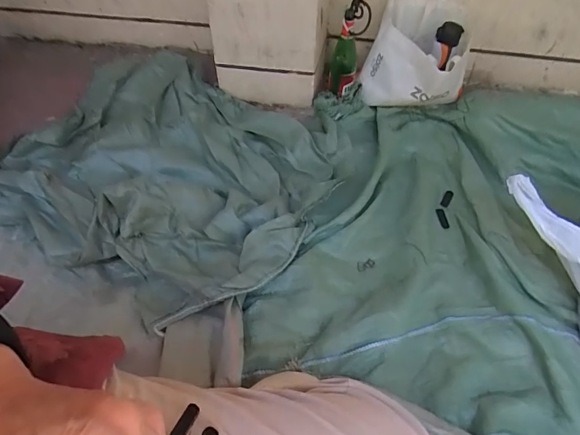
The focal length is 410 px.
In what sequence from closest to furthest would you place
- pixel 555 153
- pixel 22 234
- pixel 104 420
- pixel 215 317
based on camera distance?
pixel 104 420 → pixel 215 317 → pixel 22 234 → pixel 555 153

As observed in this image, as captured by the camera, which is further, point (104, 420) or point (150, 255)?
point (150, 255)

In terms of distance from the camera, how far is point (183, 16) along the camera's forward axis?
1.112 metres

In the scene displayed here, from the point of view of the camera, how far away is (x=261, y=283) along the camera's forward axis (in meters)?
0.761

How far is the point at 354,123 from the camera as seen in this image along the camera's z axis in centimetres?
110.6

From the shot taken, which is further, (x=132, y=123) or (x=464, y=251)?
(x=132, y=123)

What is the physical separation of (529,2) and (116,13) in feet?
3.899

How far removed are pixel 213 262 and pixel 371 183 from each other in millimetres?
413

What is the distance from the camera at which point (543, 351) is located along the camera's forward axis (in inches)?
28.28

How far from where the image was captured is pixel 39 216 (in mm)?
875

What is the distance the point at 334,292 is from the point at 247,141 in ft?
1.483

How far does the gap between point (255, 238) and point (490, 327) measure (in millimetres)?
472

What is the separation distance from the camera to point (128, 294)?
75.6 centimetres

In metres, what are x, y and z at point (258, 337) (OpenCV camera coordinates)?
(-0.058, 0.216, 0.733)

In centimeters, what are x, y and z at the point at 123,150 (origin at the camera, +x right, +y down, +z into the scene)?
(-40.1, -16.2, 97.4)

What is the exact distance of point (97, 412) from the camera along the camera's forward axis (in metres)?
0.180

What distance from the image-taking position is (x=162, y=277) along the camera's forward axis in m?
0.785

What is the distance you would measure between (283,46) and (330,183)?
37.7 cm

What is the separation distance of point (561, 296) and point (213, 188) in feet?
2.479

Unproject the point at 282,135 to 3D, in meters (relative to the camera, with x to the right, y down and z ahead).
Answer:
(-0.019, -0.206, 1.017)

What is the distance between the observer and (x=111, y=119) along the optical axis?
1.046m

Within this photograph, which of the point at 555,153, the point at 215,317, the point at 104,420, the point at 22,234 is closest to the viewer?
the point at 104,420

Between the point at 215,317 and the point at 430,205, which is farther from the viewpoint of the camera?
the point at 430,205
